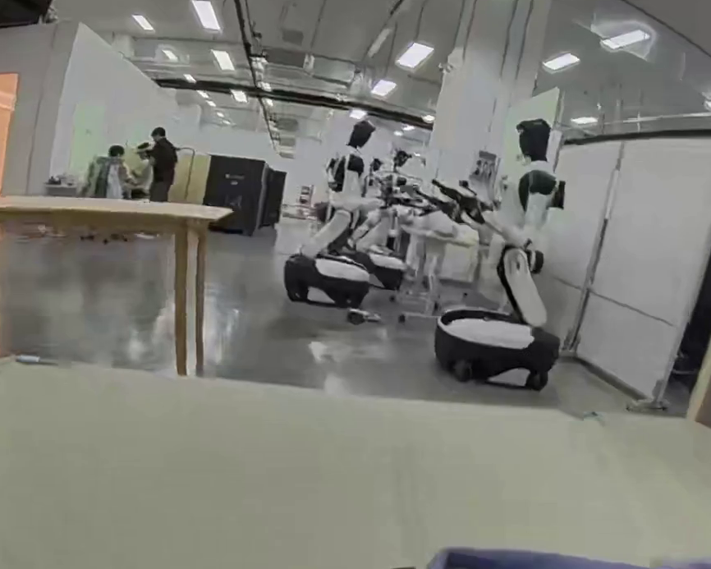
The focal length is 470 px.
> Need to know the nearer one: the spot at [428, 370] or the spot at [637, 103].
That would be the spot at [428, 370].
> Quick sanity check: the spot at [108, 337] more than 2 m out from the camera? Write 1 for yes and 0 for no.
1
> Can you tell how far the spot at [255, 259] is from the camera? (in meters)
Depth: 5.86 m.
> Please tell me the depth of the spot at [556, 48] as seen from the camera. (in meters)
6.87 m from the camera.
